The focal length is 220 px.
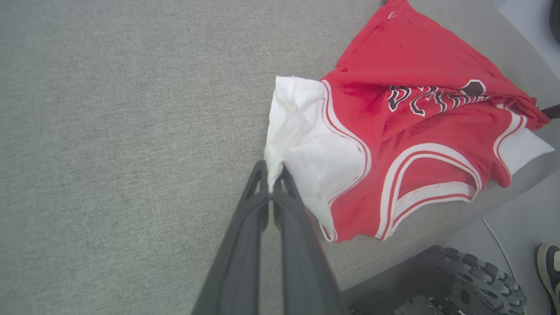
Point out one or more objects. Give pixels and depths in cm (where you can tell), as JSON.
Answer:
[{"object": "white sleeve", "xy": [306, 131]}, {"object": "chest lettering", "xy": [433, 96], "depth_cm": 24.4}]

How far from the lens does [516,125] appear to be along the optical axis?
0.26 meters

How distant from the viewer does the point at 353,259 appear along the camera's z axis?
20.5cm

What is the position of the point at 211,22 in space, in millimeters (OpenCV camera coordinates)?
(-81, -151, 251)

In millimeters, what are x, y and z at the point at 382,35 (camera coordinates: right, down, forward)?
(141, -158, 292)

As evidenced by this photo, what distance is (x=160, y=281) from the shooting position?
161 mm

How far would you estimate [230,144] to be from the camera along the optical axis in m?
0.20

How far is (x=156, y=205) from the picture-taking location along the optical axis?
0.17 metres

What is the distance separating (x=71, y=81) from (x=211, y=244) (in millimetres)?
202

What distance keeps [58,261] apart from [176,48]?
21.6 cm

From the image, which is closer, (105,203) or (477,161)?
(105,203)

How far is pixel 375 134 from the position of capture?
0.21 metres

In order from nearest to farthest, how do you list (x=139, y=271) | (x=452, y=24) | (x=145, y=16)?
(x=139, y=271) < (x=145, y=16) < (x=452, y=24)

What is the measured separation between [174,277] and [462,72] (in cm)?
38.2

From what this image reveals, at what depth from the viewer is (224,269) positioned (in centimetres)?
5.4

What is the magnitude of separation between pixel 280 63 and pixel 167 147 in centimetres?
14.9

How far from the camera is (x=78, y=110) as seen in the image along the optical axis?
18.5 centimetres

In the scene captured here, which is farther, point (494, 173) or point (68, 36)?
point (494, 173)
